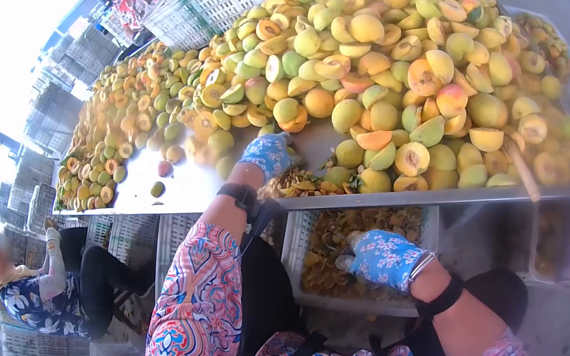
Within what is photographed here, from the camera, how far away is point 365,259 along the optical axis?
311 millimetres

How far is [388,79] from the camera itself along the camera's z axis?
1.320ft

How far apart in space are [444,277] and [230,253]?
283 mm

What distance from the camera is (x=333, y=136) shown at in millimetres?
521

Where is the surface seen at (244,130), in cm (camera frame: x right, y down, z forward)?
(-10.3, -11.8, 62.0)

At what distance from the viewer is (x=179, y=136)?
0.764 metres

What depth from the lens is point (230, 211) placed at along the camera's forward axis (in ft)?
1.155

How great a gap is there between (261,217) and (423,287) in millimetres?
267

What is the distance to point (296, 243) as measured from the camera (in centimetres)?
62.8

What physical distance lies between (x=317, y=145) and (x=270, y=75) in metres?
0.191

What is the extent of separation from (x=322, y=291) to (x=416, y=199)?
0.385 m

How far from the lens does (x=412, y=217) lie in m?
0.656

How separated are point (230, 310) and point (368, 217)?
1.627 ft

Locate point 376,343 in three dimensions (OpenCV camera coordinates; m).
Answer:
(0.167, 0.309, 0.377)

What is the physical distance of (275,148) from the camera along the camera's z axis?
1.453 feet

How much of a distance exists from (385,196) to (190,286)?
0.304 m

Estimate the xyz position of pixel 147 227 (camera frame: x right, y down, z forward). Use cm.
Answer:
(-72.4, 24.2, 116.8)

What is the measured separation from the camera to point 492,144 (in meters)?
0.309
